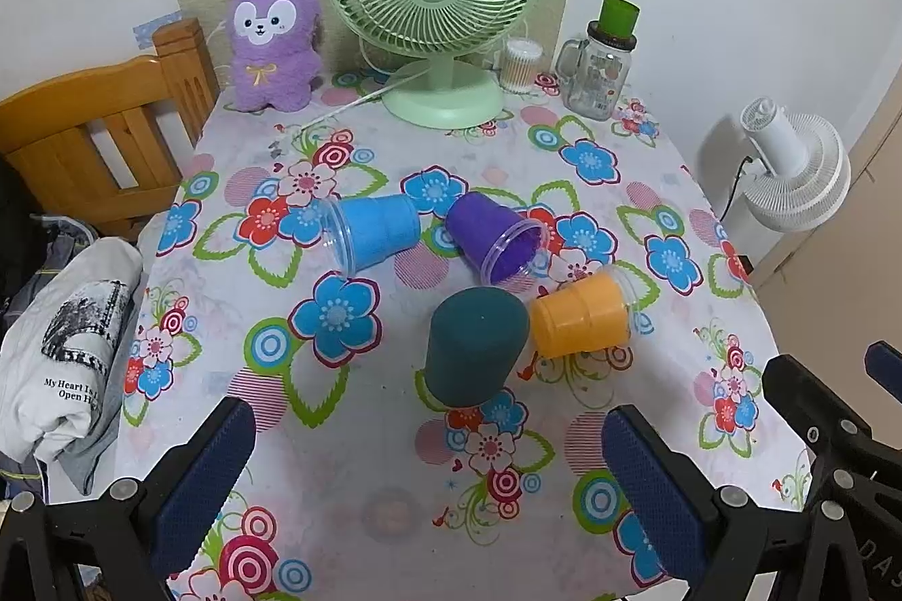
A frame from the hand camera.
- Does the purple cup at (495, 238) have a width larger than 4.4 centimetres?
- yes
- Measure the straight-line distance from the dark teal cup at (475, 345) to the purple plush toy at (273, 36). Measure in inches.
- I get 18.8 inches.
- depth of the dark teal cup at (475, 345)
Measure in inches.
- Somewhere near 9.9 inches.
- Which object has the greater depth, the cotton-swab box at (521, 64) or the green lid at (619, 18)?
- The cotton-swab box, I'd say.
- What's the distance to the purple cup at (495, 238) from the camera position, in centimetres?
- 34.8 centimetres.
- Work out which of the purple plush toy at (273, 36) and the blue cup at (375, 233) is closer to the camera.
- The blue cup is nearer.
